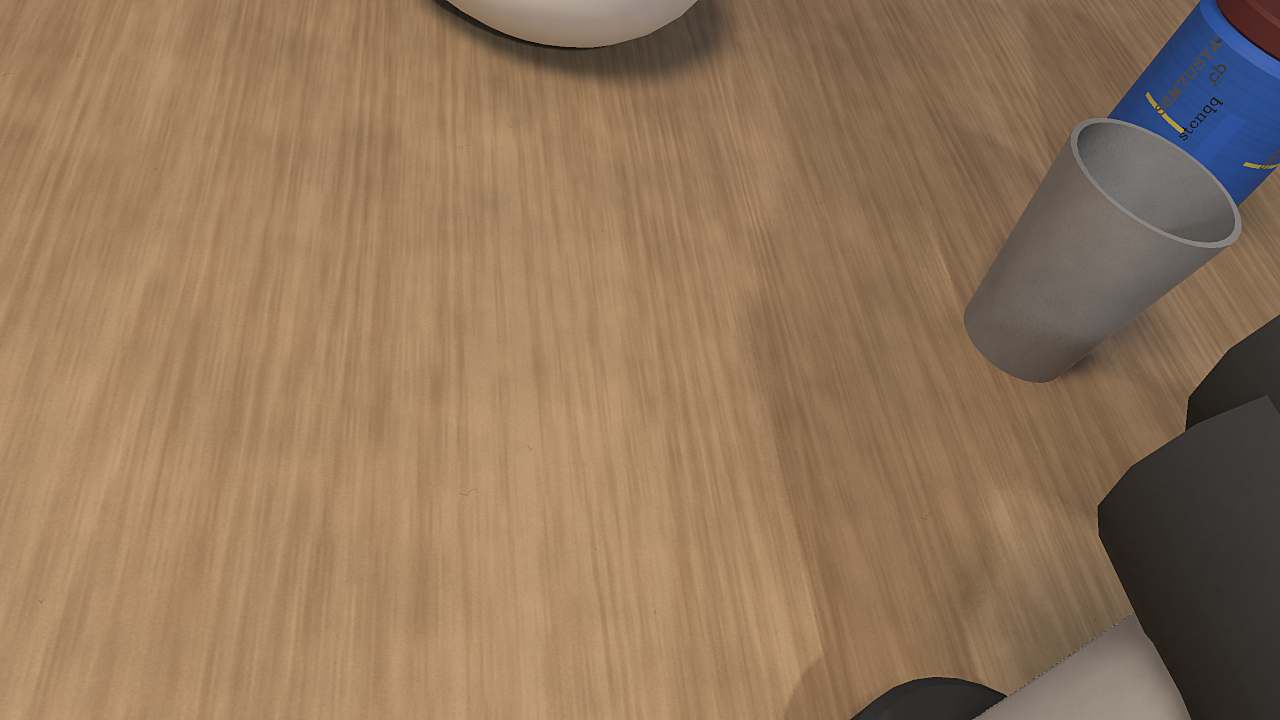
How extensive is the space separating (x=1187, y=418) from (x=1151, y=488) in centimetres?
2.7

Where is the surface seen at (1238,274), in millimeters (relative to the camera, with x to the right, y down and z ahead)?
(357, -51, 600)

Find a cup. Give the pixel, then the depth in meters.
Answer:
(1097, 248), 0.411 meters

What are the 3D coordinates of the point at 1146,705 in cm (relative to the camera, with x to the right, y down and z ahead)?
(10.5, 7.2, 20.9)

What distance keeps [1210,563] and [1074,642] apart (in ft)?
0.721

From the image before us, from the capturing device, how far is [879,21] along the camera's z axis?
26.24 inches

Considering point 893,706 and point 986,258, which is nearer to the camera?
point 893,706

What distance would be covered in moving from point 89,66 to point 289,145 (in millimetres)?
88

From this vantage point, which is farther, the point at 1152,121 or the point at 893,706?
the point at 1152,121

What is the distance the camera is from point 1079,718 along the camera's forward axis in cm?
22.8

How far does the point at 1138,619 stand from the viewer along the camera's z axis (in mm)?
219

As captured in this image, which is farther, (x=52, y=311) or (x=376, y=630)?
(x=52, y=311)

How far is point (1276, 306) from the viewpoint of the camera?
58.9cm

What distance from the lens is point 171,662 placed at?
0.936ft

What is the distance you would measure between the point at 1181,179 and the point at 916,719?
283mm

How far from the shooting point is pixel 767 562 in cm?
36.8

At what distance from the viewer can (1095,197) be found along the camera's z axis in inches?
15.82

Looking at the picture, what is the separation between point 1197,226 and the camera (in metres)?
0.439
